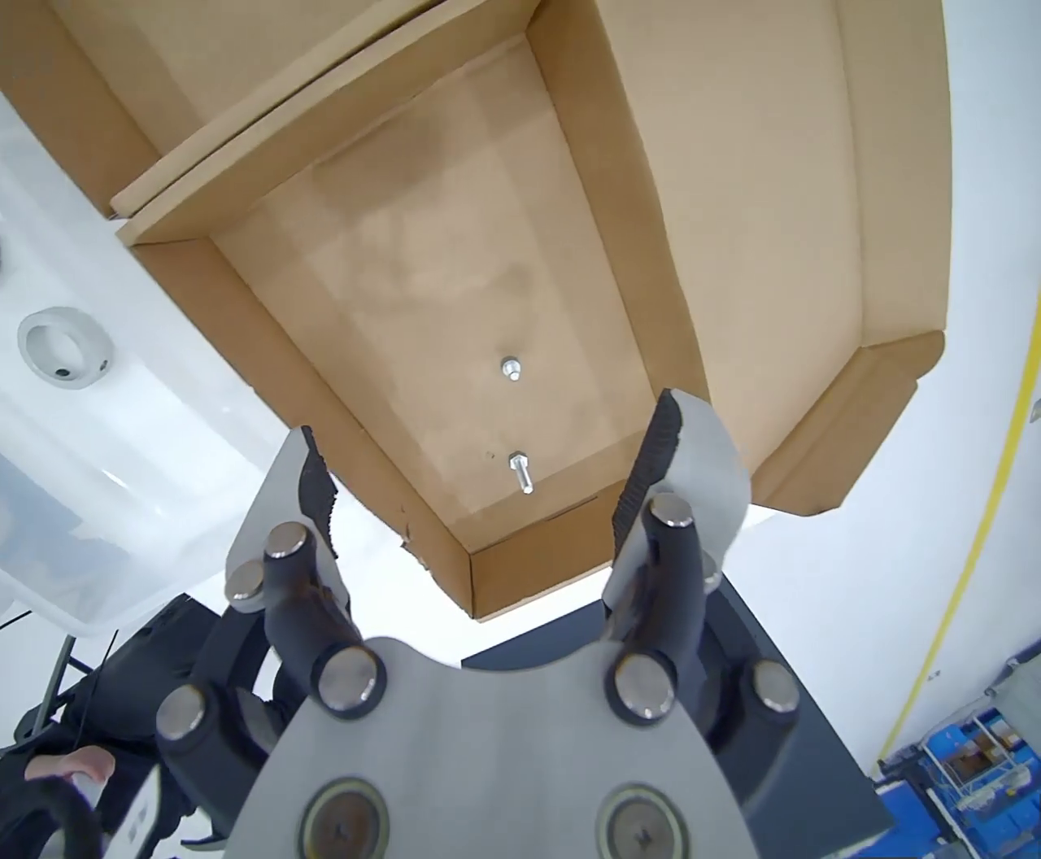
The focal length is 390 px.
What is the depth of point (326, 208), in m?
0.215
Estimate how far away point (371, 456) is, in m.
0.272
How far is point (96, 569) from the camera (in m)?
0.253
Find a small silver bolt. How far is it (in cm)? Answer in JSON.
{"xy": [518, 460], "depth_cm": 30.7}
